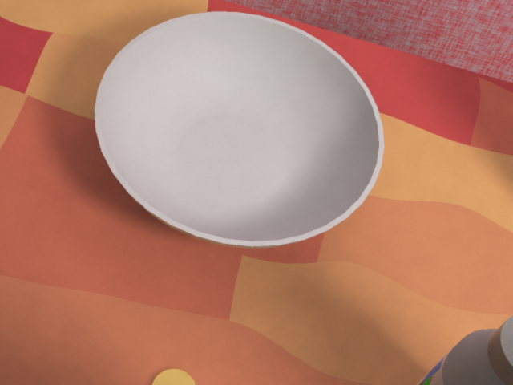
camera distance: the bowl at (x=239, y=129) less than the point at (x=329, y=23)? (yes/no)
yes
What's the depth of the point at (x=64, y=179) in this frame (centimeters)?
46.5 cm
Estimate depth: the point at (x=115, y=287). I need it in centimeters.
43.4 cm
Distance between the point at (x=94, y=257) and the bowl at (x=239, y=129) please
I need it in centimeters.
12.3 cm
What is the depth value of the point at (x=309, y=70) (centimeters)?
50.6 cm
